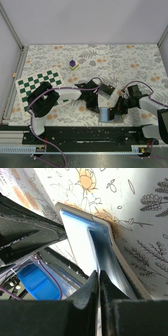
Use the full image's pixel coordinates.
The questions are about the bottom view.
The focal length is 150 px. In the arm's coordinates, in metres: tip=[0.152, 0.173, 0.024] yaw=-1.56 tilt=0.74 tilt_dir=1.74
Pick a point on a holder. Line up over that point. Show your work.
Holder: pixel (104, 241)
Spot straight below the gripper: (104, 267)
Gap right in the image ≈ -0.007 m
Gap up in the image ≈ 0.029 m
Image right, in the arm's axes = (cos(yaw), sin(yaw)) = (cos(-1.56), sin(-1.56)) = (0.011, -1.000)
Image up, in the arm's axes = (-sin(yaw), cos(yaw)) = (1.000, 0.011)
Move = gap right × image right + gap up × image up = -0.007 × (0.011, -1.000) + 0.029 × (1.000, 0.011) = (0.029, 0.007) m
Target = tip + move = (0.152, 0.173) + (0.029, 0.007) = (0.181, 0.180) m
Distance to move = √(0.029² + 0.007²) = 0.030 m
Lined up to begin with (within 0.02 m)? 0.030 ≥ 0.02, so no
